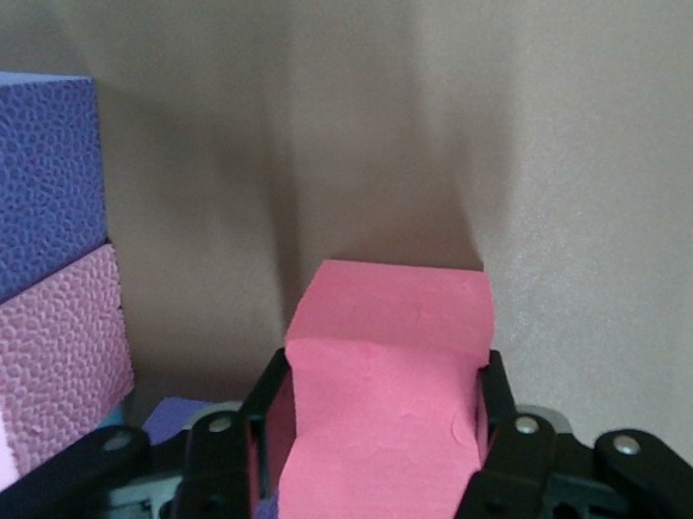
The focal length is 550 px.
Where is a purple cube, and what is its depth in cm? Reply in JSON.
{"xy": [24, 180], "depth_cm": 15.6}
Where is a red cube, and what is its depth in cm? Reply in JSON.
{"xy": [389, 299], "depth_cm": 16.2}
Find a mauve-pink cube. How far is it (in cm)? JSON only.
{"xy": [38, 362], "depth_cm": 16.2}
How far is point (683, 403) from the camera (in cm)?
20.9
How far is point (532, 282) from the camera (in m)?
0.198
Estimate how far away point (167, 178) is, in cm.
19.2
